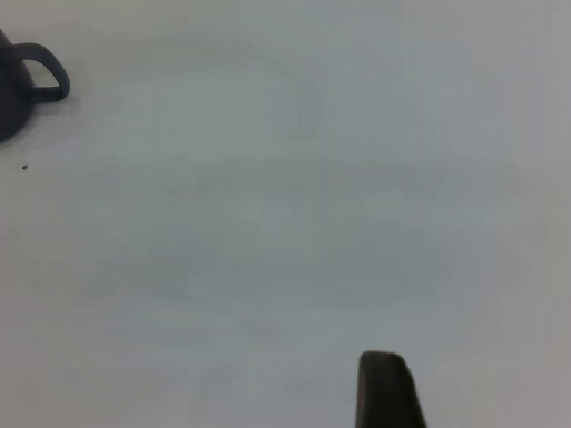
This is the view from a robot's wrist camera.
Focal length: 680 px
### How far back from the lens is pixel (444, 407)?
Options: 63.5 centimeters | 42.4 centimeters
42.4 centimeters

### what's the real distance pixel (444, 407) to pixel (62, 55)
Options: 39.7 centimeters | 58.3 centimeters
39.7 centimeters

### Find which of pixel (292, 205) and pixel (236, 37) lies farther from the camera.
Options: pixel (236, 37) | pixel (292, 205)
pixel (236, 37)

